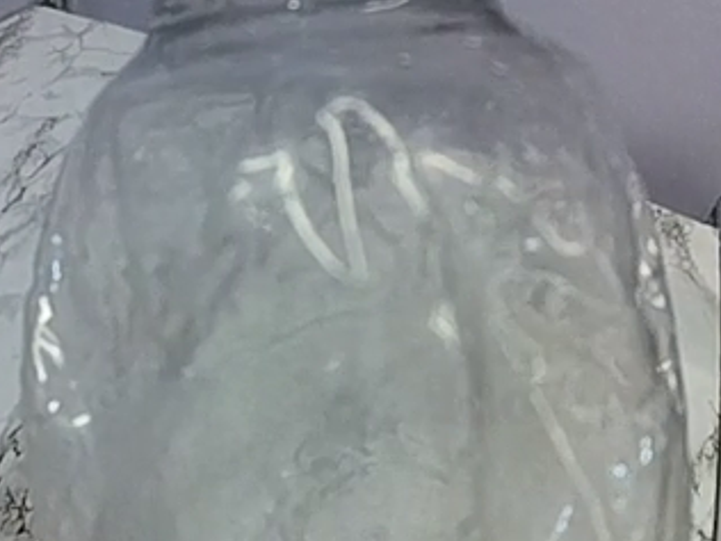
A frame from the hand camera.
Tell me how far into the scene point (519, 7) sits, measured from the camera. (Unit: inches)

around 24.9 in

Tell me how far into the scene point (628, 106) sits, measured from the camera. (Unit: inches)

around 25.4 in

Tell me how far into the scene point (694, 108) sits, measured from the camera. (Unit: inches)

around 24.6 in

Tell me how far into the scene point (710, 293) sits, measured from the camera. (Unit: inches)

around 21.1 in

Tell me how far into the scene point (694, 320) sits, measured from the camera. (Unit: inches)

around 19.9 in

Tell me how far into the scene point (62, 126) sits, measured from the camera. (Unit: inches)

around 22.1 in

